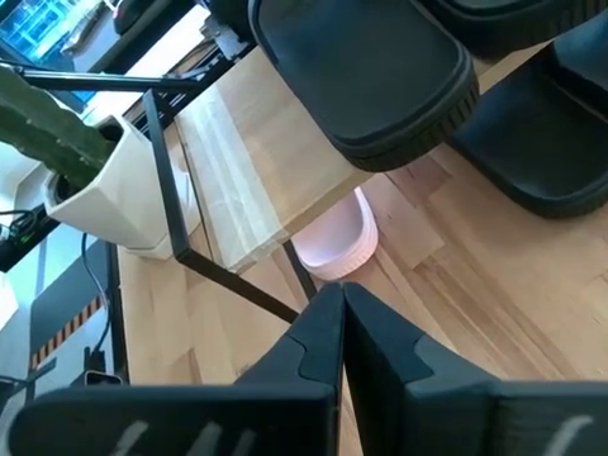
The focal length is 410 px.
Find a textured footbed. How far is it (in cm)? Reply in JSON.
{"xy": [542, 146], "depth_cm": 30.7}
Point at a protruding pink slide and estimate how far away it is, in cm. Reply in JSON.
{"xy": [337, 241], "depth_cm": 39.6}
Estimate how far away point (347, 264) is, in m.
0.371
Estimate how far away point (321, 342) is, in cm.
7.1
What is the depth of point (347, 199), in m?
0.414
